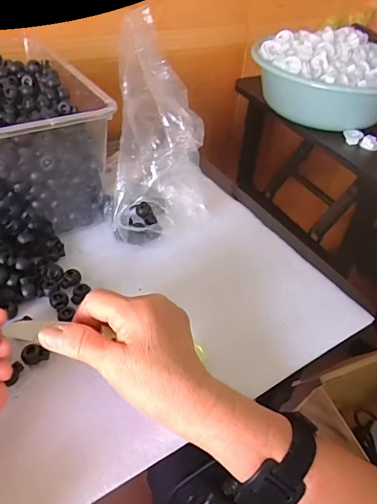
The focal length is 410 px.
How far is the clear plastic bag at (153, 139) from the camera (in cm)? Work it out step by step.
Endpoints: (149, 7), (149, 242)
Actual size ≈ 25.7 cm
Apparent size = 242 - 7 = 235 px
Distance from the camera = focal length * actual size / apparent size = 410 * 25.7 / 235 = 44.8 cm
